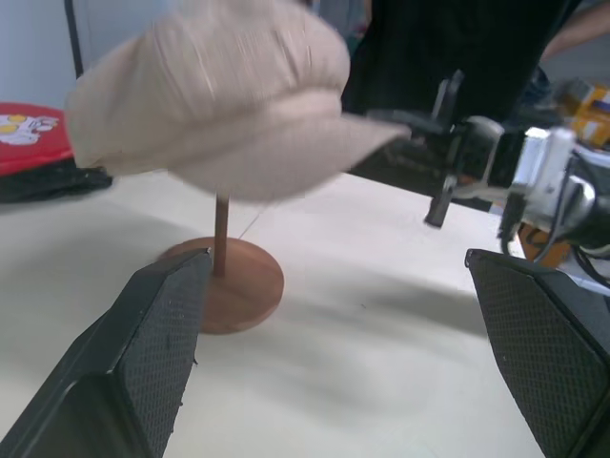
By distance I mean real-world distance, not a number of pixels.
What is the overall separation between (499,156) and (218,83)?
0.664 feet

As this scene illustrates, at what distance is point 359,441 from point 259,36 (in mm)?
277

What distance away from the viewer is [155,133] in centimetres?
21.7

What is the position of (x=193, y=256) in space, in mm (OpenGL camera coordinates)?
(-27, -6, -91)

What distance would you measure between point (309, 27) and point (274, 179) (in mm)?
93

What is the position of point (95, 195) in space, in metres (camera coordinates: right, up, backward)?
(-0.283, 0.048, -0.505)

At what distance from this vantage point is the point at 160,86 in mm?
195

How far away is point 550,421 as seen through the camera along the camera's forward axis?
6.8cm

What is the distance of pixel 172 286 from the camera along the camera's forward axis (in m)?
0.075

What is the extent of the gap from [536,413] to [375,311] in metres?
0.325

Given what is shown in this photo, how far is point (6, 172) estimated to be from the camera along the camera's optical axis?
44.4cm

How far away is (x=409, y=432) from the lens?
0.932ft

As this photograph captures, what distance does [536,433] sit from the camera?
0.073m

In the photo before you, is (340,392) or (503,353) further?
(340,392)

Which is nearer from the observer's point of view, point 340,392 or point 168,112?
point 168,112

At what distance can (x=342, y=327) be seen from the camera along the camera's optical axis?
36.6 centimetres

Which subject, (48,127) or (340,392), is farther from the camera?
(48,127)

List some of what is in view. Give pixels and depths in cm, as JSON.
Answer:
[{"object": "cap", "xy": [219, 96], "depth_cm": 19.9}]
